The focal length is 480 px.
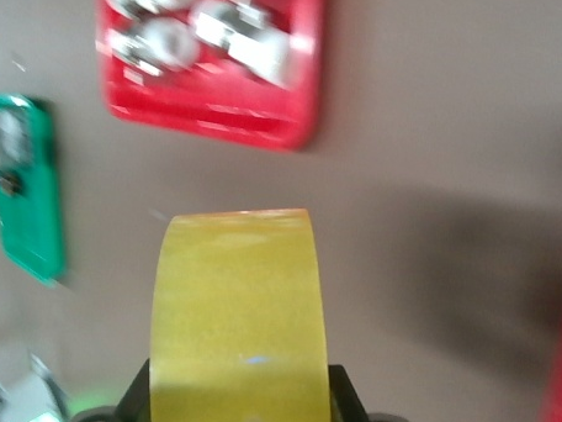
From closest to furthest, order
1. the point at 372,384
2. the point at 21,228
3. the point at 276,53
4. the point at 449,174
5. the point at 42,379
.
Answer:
the point at 449,174 < the point at 276,53 < the point at 372,384 < the point at 21,228 < the point at 42,379

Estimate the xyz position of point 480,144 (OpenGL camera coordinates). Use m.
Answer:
(0.130, 0.043, -0.311)

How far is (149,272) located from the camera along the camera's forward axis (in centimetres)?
64.1

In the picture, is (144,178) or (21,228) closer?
(144,178)

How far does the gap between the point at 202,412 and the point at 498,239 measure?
251 millimetres

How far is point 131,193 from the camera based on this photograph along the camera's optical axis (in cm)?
63.9

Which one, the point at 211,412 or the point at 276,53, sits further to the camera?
the point at 276,53

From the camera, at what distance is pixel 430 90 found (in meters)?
0.327

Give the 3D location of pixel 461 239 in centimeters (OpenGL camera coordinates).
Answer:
(12.6, -2.0, -33.2)

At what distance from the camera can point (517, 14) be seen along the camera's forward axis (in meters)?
0.282

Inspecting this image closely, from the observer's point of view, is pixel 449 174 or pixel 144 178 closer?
pixel 449 174

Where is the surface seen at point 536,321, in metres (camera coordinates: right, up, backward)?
(0.165, -0.071, -0.306)

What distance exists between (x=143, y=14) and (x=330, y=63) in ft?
0.745

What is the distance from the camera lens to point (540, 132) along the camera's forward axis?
285mm

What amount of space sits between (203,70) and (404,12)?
0.222 m

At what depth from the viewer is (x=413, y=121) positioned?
34.0 centimetres

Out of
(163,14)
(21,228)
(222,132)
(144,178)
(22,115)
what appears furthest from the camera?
(21,228)

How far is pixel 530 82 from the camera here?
28.3 cm

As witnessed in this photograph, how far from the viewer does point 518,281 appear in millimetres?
309

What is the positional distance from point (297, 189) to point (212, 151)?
0.123 metres

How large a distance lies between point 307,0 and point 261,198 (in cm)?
18.6

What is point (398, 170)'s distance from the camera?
35.6 cm

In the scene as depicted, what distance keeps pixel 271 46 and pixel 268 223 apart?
24.2 centimetres
